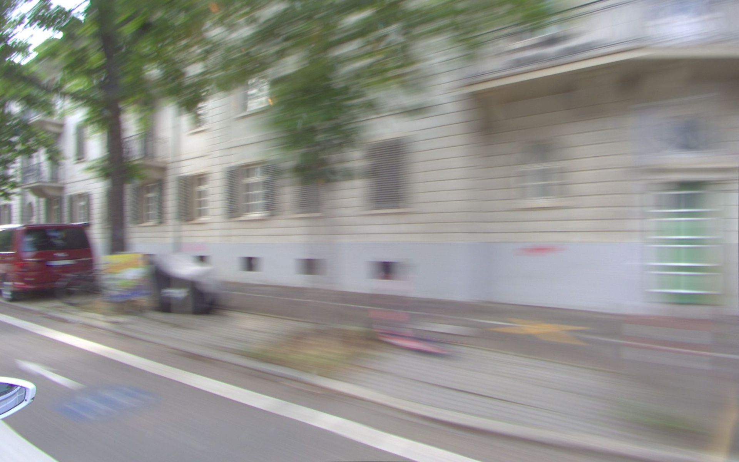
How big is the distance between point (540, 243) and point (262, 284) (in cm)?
799

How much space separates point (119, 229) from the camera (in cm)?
869

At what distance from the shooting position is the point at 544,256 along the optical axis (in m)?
7.87

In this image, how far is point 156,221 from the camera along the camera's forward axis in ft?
52.4

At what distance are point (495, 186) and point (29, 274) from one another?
11.7 meters

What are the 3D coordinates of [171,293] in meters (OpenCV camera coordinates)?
(-4.09, 1.11, 7.77)

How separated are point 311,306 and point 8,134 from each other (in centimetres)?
1267

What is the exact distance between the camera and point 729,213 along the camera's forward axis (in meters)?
7.11

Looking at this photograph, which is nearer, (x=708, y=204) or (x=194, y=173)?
(x=708, y=204)

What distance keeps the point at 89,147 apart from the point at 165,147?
6992 millimetres

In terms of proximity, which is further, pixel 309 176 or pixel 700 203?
pixel 700 203

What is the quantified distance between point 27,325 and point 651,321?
37.1ft

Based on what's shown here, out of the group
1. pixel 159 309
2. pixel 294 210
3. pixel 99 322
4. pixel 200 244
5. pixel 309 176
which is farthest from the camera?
pixel 200 244

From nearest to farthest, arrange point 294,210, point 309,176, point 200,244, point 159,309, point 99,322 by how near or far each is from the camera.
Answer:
1. point 309,176
2. point 99,322
3. point 159,309
4. point 294,210
5. point 200,244

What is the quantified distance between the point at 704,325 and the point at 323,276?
6.58 meters

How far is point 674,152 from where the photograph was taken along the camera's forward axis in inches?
132

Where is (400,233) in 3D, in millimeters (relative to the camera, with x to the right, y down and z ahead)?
(763, -97, 9439)

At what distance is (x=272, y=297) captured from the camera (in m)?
9.46

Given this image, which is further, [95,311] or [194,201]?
[194,201]

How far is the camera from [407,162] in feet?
30.4

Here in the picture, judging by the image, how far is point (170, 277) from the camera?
764cm

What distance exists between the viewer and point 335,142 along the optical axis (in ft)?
18.2

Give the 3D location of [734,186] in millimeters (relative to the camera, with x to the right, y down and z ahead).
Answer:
(6823, -930, 7076)
